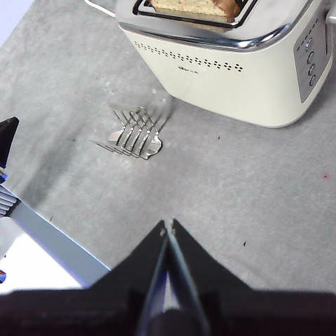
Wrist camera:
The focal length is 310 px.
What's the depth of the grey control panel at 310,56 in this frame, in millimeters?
349 mm from the camera.
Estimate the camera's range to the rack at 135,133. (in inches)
Around 21.6 in.
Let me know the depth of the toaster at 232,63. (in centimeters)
The depth is 33.2 cm.
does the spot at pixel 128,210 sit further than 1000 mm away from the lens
no
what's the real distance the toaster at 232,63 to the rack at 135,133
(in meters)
They're about 0.254 m apart.
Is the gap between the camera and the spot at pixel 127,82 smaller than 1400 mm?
yes
